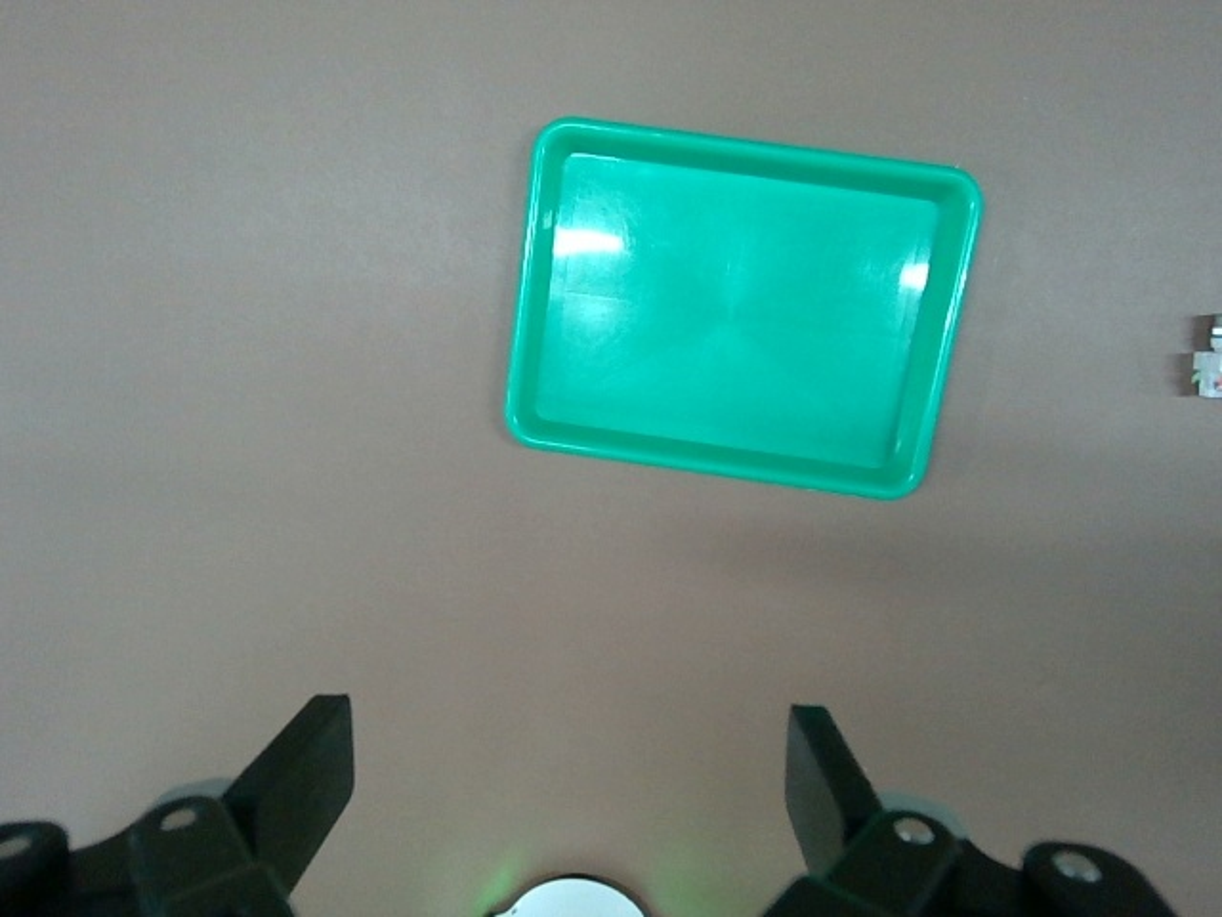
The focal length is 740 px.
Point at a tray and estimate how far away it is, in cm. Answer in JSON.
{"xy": [739, 304], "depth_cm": 58.9}
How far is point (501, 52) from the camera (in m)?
0.561
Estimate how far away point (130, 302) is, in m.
0.614
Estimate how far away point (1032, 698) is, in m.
0.636
